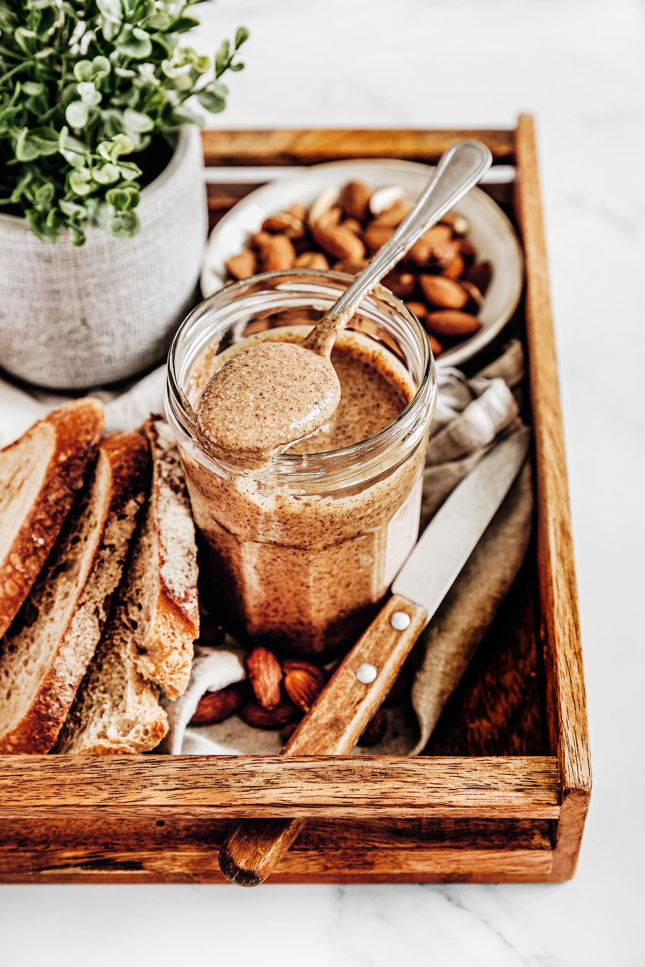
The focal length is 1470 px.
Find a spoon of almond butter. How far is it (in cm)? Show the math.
Pixel: (306, 370)
Endpoints: (218, 454), (483, 146)
Span in the image = √((483 − 218)² + (454 − 146)²) = 406 px
Physical span ≈ 12.6 cm
Depth = focal length × physical span / span in the image = 1470 × 12.6 / 406 = 45.6 cm
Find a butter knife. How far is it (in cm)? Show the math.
Pixel: (382, 649)
Endpoints: (231, 881), (525, 428)
Span in the image = √((525 − 231)² + (881 − 428)²) = 540 px
Physical span ≈ 17.8 cm
Depth = focal length × physical span / span in the image = 1470 × 17.8 / 540 = 48.5 cm
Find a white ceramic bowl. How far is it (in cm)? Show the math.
Pixel: (381, 175)
Endpoints: (239, 204), (520, 265)
Span in the image = √((520 − 239)² + (265 − 204)²) = 288 px
Physical span ≈ 12.1 cm
Depth = focal length × physical span / span in the image = 1470 × 12.1 / 288 = 61.8 cm
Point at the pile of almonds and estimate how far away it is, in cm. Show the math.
Pixel: (360, 237)
Endpoints: (265, 220), (485, 287)
Span in the image = √((485 − 265)² + (287 − 220)²) = 230 px
Physical span ≈ 9.5 cm
Depth = focal length × physical span / span in the image = 1470 × 9.5 / 230 = 60.7 cm
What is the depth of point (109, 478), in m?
0.508
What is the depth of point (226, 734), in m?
0.502
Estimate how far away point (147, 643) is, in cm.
47.6
